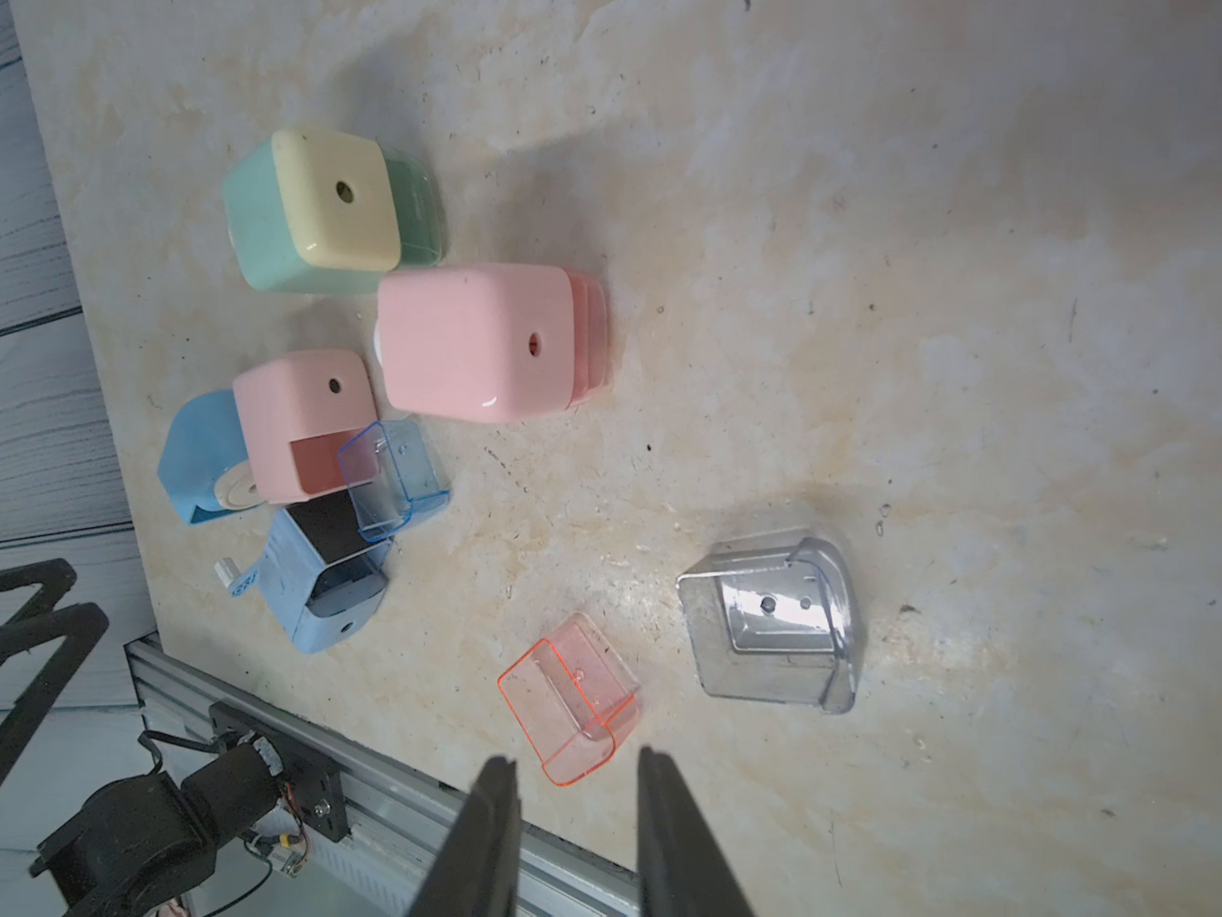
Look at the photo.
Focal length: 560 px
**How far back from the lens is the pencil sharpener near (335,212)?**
23.7 cm

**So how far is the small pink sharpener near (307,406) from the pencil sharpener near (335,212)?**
11.1 cm

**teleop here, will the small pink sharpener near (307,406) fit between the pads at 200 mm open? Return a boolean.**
true

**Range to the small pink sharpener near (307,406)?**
30.8 cm

